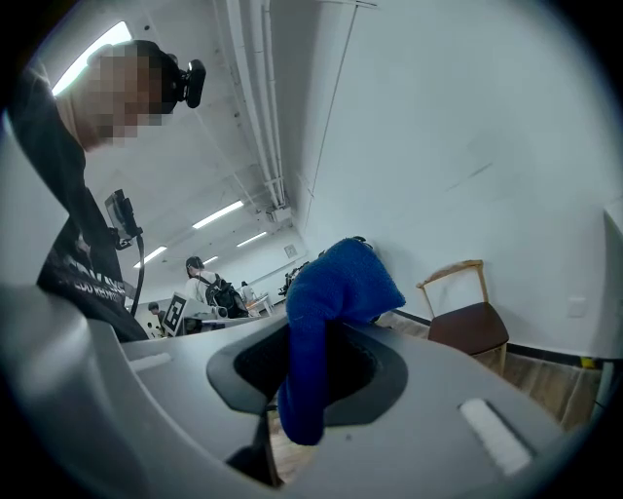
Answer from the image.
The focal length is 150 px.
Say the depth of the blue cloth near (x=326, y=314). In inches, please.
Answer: It's 3.4 inches away.
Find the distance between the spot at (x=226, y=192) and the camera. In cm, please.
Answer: 329.4 centimeters from the camera.
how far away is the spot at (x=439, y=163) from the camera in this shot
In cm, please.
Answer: I'd say 55.6 centimeters.
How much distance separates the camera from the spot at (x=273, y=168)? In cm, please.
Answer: Maybe 238.7 centimeters.
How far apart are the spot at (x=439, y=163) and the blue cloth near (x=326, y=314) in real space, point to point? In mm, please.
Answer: Straight line: 922 millimeters.
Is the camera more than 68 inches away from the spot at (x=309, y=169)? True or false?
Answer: true
